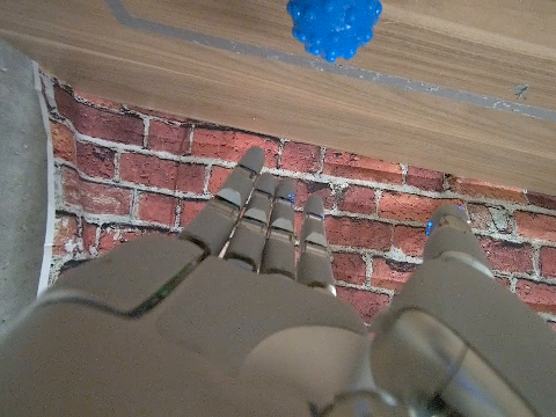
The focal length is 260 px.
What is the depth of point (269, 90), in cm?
36.3
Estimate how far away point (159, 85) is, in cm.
40.6
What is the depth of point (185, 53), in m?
0.313
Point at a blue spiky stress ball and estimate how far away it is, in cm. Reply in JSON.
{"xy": [334, 22], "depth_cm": 15.7}
